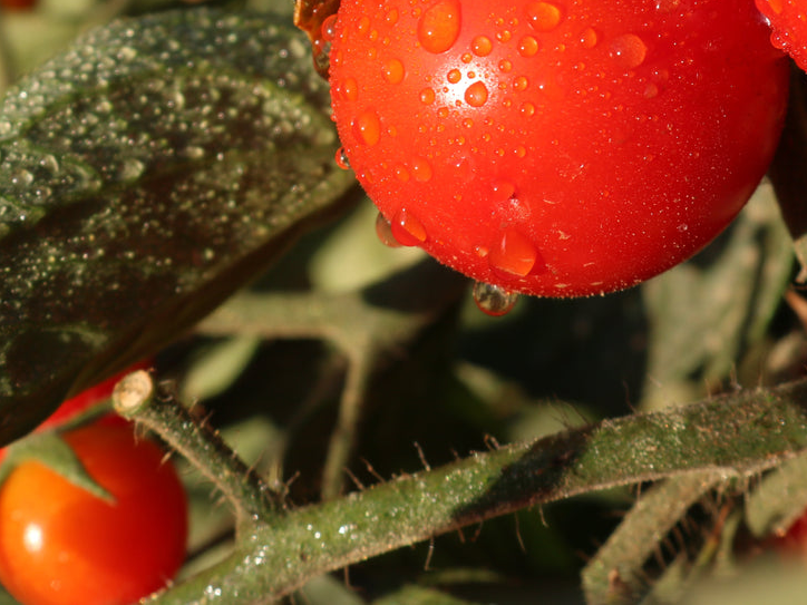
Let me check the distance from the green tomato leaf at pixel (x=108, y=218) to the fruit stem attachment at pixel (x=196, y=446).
0.016 meters
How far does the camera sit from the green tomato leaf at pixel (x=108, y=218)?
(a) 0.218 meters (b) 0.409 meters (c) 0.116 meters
(c)
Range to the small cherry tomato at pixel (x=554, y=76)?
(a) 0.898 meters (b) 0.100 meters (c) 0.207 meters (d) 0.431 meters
(b)
